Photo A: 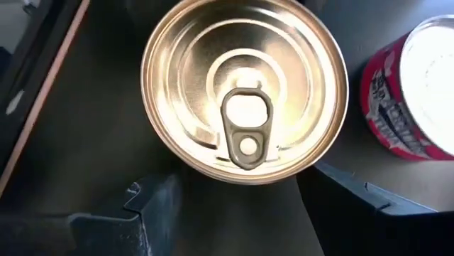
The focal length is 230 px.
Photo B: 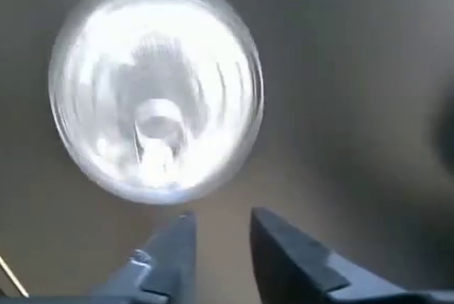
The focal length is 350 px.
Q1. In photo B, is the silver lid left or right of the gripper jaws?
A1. left

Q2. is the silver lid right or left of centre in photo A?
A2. right

